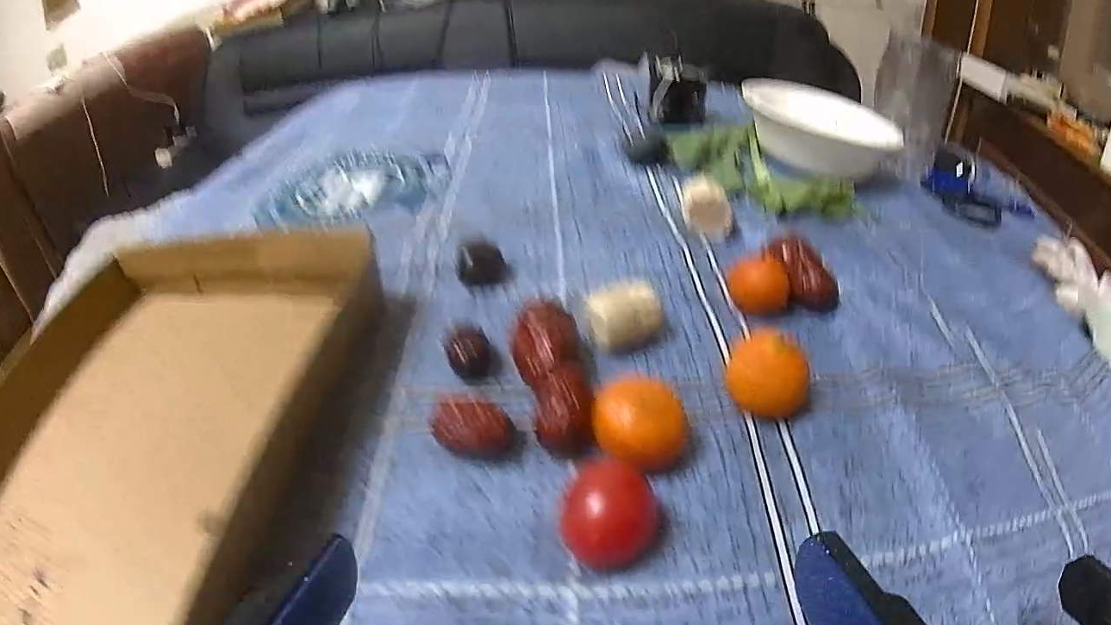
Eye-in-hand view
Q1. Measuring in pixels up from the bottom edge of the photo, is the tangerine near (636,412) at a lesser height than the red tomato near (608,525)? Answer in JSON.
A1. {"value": "no"}

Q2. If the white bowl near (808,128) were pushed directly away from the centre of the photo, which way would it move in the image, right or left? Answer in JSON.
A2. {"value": "right"}

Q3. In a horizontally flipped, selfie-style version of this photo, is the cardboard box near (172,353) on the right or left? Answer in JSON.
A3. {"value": "right"}

